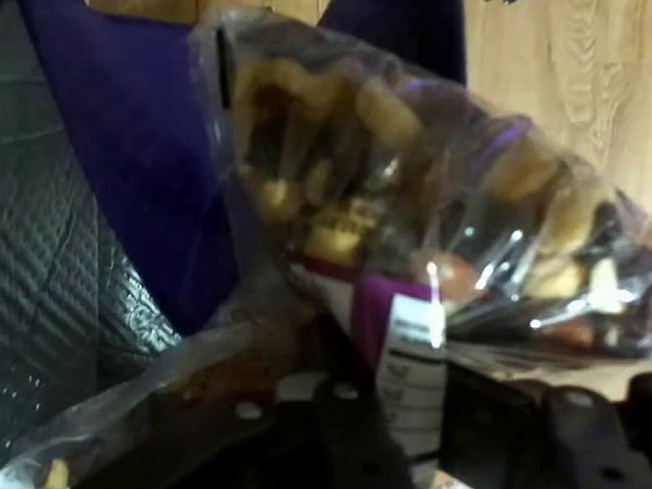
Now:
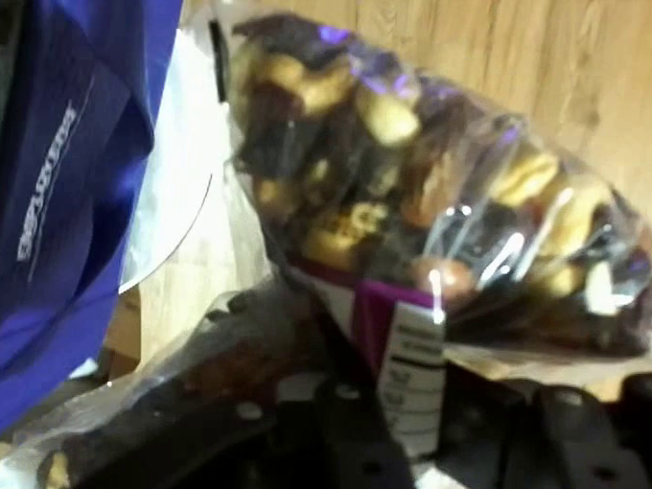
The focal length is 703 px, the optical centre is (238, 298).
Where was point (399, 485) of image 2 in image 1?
on the gripper
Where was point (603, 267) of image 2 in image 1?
moved
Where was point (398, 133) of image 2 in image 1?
moved
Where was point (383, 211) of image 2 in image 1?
moved
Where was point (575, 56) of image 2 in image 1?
out of view
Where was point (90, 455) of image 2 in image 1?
on the gripper
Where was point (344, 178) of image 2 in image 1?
moved
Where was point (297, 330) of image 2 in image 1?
moved
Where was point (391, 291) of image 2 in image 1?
moved
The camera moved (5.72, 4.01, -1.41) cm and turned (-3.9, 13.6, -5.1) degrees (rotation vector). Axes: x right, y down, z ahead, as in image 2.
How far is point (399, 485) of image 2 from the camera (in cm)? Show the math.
Same point in image 1: it moves with the camera, so can't triangulate
Estimated depth ≈ 9.3 cm
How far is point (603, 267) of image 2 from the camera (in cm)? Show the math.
Same point in image 1: it moved, so can't triangulate
Estimated depth ≈ 13.4 cm
